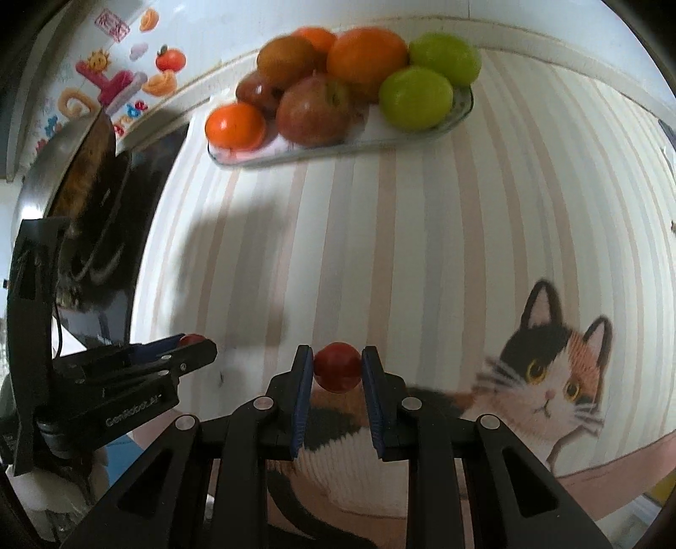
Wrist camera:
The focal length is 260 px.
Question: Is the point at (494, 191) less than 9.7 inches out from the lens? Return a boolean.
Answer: true

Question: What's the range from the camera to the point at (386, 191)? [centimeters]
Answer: 19.3 centimeters

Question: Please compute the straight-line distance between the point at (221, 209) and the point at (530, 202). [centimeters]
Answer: 28.7 centimeters

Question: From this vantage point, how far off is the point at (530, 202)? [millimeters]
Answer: 155 millimeters

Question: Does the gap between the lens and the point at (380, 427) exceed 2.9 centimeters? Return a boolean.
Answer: true

